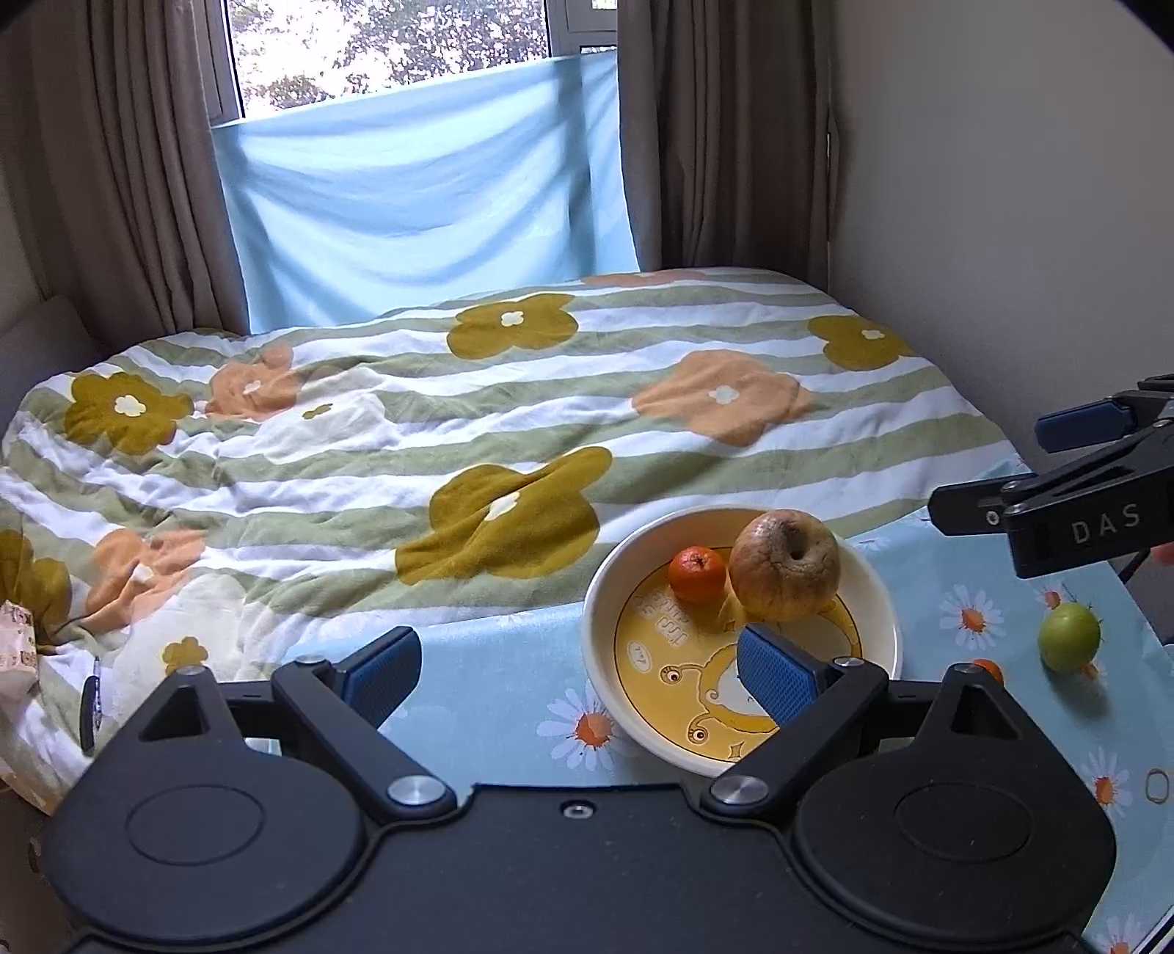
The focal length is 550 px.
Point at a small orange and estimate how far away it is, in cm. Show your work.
Pixel: (695, 571)
Edges: (696, 546), (696, 602)
Span in pixels = 602 − 546 = 56 px
Actual span ≈ 3.6 cm
Depth = focal length × actual span ÷ span in pixels = 550 × 3.6 ÷ 56 = 35.4 cm
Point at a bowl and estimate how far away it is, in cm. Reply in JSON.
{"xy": [658, 657], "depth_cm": 32.9}
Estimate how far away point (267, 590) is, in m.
0.635
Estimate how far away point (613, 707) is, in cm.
27.8
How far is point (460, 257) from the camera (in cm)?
137.8
